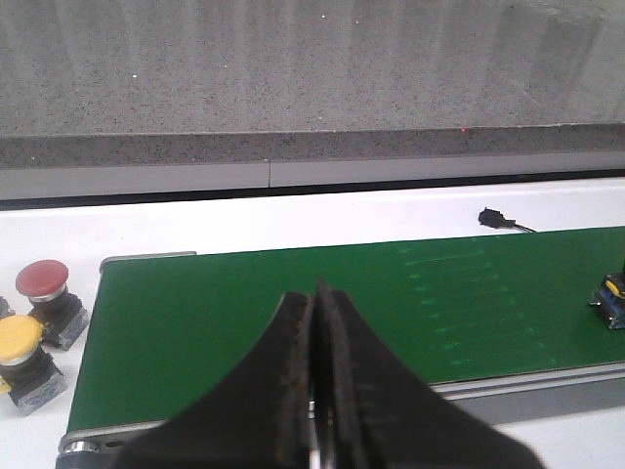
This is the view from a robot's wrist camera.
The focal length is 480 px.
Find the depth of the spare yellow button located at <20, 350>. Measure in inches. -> 13.2 in
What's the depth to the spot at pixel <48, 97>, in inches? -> 22.5 in
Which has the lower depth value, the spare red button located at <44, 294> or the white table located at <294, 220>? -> The spare red button
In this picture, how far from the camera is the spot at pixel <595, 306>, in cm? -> 40.3 cm
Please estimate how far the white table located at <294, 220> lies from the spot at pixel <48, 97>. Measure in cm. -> 32.5 cm
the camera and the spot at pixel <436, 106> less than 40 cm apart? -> No
